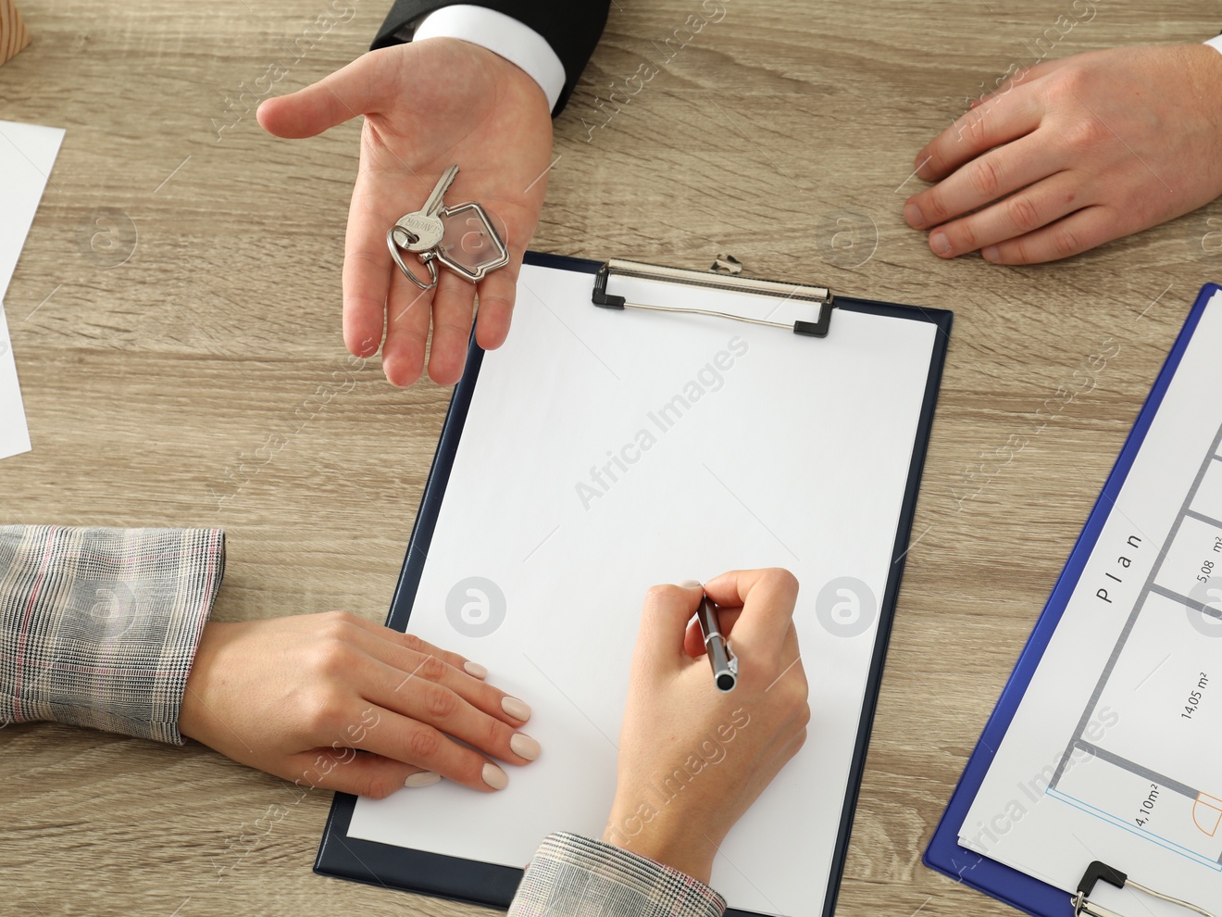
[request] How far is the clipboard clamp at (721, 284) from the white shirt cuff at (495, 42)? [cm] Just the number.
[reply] 18.9
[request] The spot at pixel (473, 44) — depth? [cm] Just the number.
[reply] 65.8
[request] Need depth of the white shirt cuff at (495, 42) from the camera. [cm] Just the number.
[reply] 66.6
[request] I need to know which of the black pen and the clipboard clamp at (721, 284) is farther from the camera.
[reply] clipboard clamp
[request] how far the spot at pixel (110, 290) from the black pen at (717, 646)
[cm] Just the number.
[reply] 37.4
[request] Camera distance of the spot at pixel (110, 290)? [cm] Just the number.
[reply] 64.4
